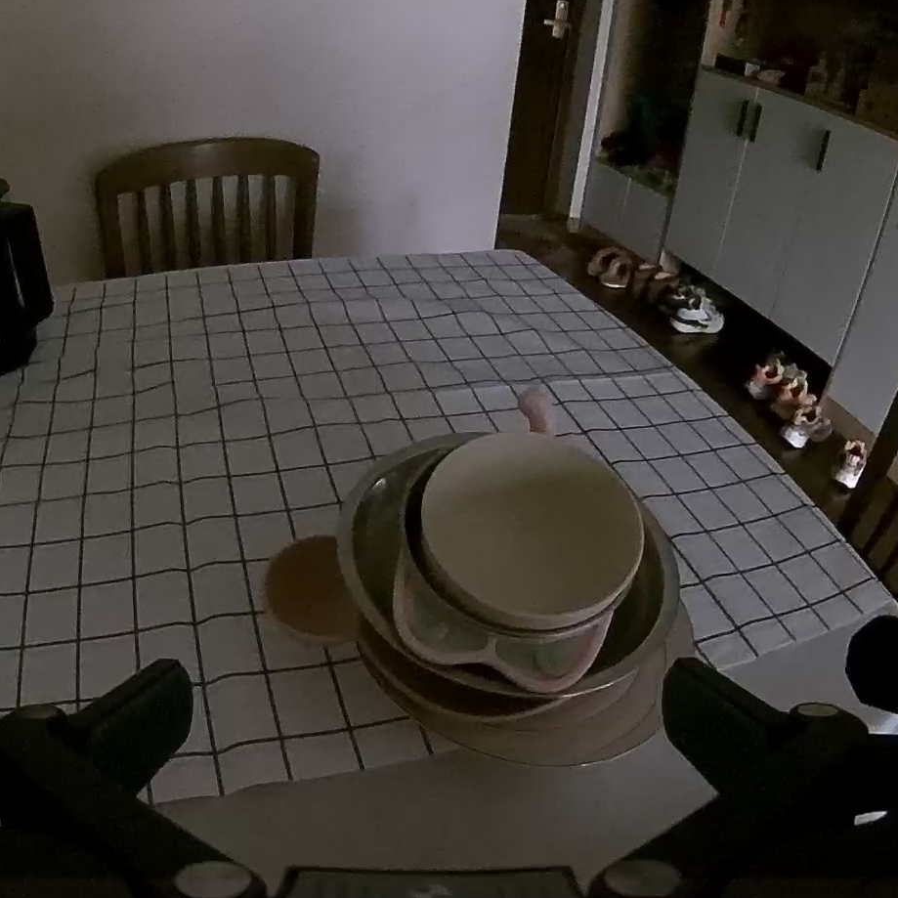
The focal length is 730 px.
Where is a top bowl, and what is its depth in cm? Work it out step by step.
Location: (532, 529)
Endpoints: (421, 532), (643, 532)
Size in the image = 643 - 421 = 222 px
Physical size ≈ 11.0 cm
Depth = focal length · physical size / size in the image = 730 · 11.0 / 222 = 36.2 cm
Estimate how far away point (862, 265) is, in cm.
190.6
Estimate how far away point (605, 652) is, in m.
0.352
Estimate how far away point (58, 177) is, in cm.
121.0
